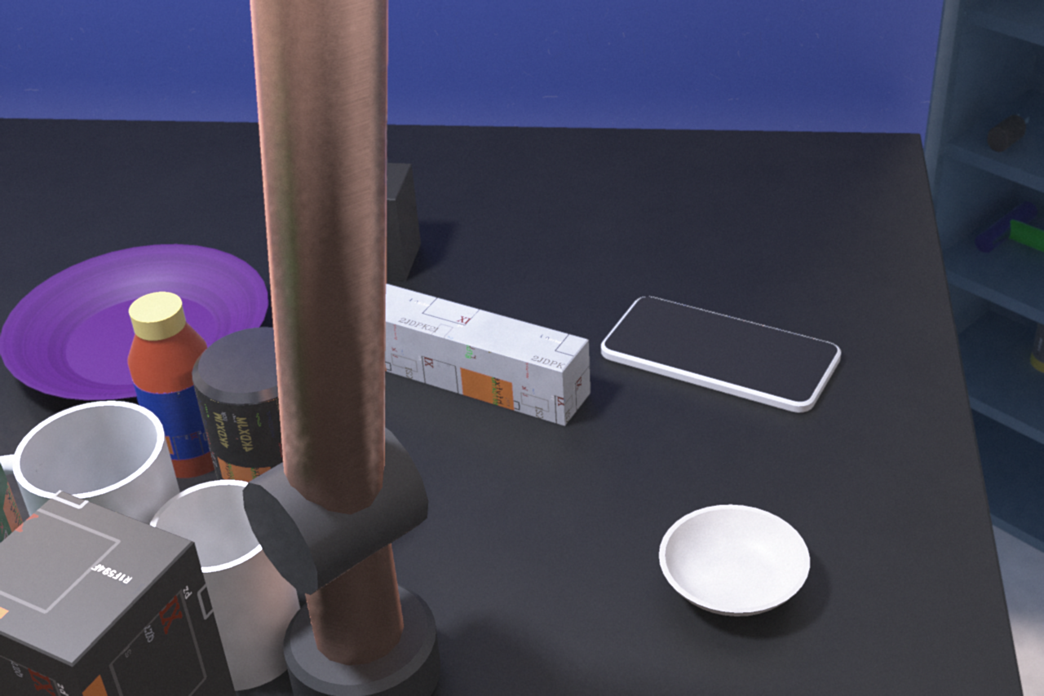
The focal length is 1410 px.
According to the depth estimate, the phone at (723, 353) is 92.5 centimeters from the camera.
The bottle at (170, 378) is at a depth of 82.1 centimeters.
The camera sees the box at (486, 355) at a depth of 88.5 centimeters.
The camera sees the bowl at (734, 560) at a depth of 78.1 centimeters.
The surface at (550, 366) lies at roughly 86.4 centimeters from the camera.
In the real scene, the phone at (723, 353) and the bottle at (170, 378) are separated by 35.3 centimeters, point to point.
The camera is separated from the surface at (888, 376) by 91.0 centimeters.
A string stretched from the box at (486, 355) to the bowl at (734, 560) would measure 20.8 centimeters.
